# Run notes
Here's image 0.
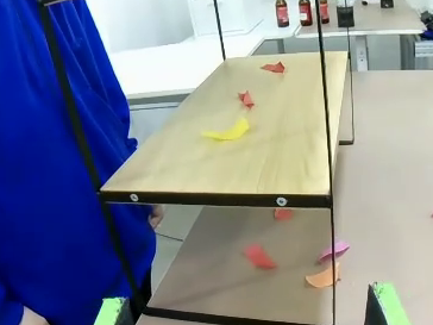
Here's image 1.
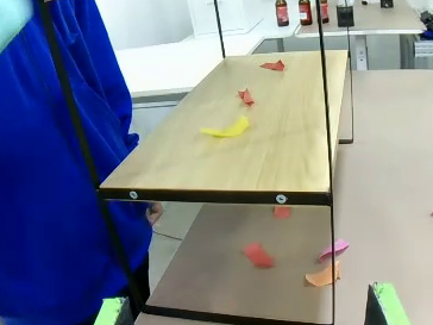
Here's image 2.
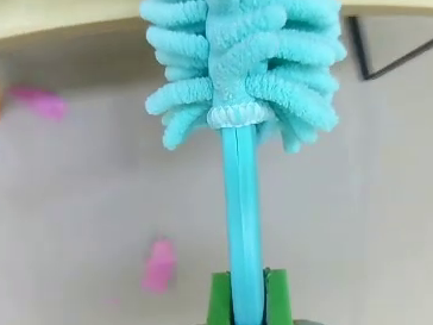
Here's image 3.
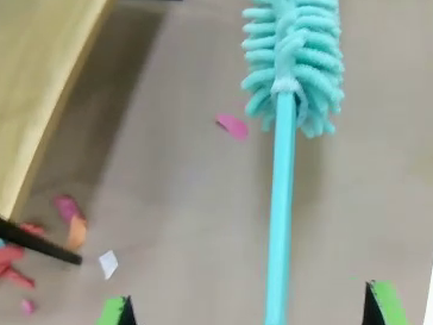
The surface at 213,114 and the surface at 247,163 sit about 79 millimeters from each other.
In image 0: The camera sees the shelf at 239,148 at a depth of 400 millimeters.
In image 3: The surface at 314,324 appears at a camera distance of 430 millimeters.
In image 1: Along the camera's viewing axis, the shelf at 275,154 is 371 millimeters out.
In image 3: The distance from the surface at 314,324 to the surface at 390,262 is 109 millimeters.
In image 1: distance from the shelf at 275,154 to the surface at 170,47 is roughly 1369 millimeters
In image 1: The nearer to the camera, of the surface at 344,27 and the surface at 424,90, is the surface at 424,90.
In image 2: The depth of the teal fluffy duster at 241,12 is 120 millimeters.
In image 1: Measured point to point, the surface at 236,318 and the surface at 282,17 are 2129 millimeters apart.
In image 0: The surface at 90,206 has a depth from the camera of 602 millimeters.
